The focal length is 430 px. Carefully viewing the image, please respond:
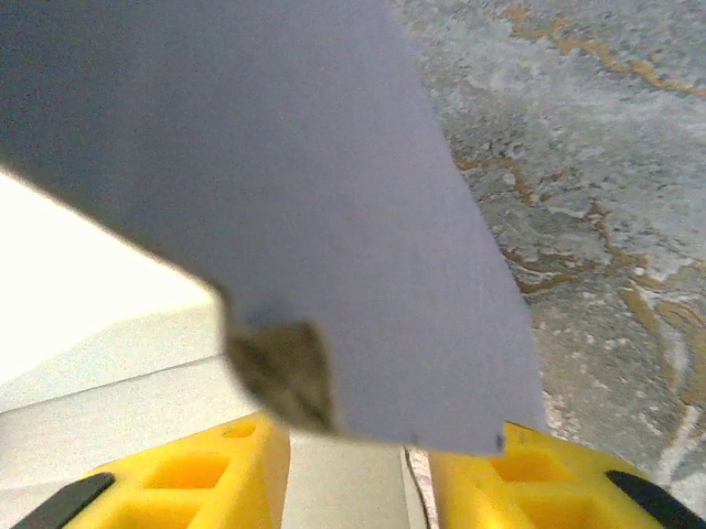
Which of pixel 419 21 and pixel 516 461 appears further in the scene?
pixel 419 21

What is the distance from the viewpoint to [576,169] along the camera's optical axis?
0.301 feet

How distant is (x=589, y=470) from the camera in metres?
0.064

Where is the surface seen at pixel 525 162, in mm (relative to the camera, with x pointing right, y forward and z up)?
(38, 96, 23)

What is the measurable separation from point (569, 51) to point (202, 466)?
0.107 metres

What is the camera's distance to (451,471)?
74 millimetres

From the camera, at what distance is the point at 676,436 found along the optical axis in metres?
0.090

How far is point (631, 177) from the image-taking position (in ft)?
0.288

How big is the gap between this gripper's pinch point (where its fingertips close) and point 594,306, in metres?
0.058

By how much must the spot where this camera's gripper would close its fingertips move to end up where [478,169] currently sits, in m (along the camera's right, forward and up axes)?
(0.028, 0.007, 0.058)

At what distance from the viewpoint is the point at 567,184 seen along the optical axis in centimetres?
9.3

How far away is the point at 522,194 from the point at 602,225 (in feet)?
0.058

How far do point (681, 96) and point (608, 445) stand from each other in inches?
2.96

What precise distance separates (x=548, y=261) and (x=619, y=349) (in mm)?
24

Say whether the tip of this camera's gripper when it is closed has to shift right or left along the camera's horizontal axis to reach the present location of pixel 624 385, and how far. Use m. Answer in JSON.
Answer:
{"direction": "right", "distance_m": 0.058}

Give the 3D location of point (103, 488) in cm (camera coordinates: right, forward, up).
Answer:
(-3.6, 6.1, -3.2)

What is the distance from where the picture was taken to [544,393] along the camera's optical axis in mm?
100

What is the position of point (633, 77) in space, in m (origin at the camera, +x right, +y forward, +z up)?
(0.056, 0.085, 0.038)

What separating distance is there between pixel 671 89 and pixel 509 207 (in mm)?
37

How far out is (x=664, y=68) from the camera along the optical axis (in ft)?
0.272

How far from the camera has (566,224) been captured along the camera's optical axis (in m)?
0.094

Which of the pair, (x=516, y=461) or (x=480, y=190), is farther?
(x=480, y=190)

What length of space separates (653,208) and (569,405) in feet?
0.154
